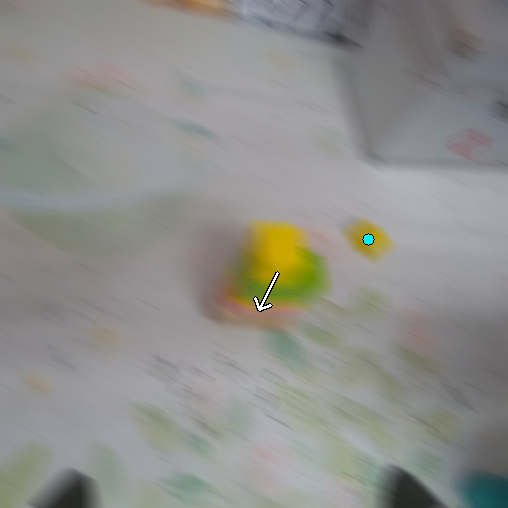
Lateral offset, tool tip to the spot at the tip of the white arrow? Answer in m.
0.020 m right or so.
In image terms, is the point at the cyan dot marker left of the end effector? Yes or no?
no
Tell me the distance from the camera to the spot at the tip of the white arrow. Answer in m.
It's 0.309 m away.
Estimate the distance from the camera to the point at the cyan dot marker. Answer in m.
0.414 m.
